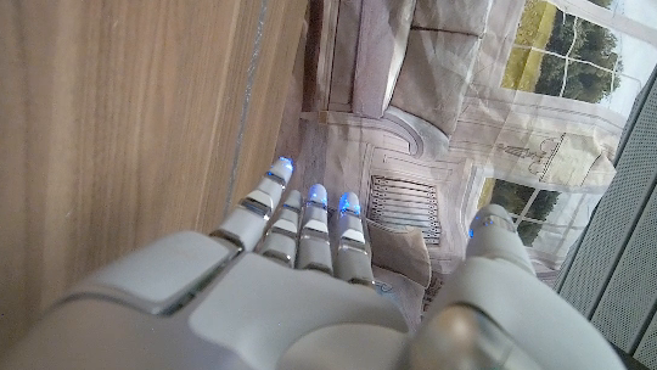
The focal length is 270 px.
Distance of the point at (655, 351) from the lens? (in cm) 93.2 centimetres.
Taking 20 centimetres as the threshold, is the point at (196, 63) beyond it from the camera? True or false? True.
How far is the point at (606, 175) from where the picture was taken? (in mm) 611 millimetres.
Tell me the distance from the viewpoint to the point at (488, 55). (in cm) 56.1 centimetres.
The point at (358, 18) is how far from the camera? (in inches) 22.9 inches.
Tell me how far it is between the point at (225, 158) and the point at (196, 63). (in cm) 13.4 centimetres.
